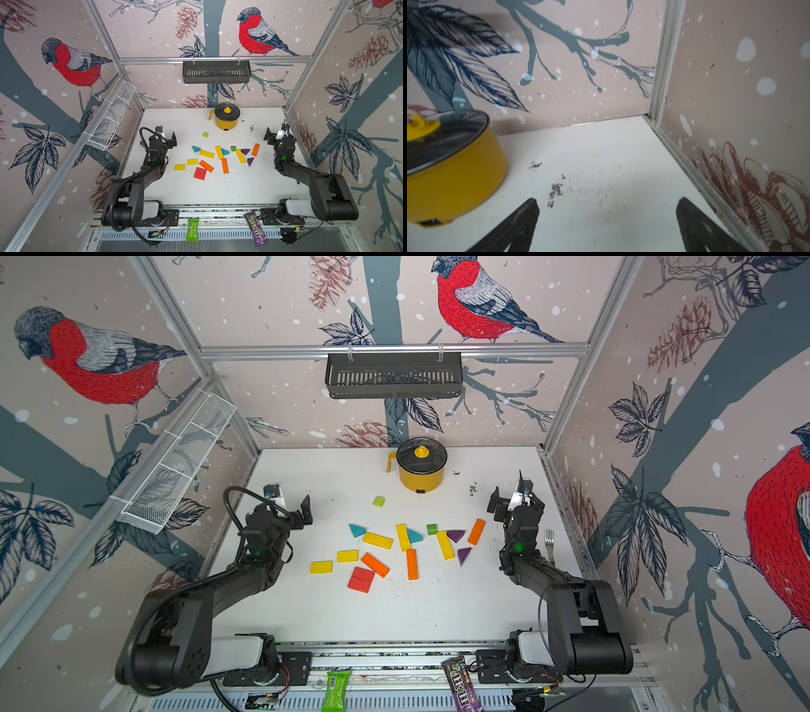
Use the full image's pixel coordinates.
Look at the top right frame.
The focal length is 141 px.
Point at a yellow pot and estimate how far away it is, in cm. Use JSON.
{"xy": [451, 174], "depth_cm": 20.8}
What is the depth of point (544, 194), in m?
0.283
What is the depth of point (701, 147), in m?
0.346
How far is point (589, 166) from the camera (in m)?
0.340
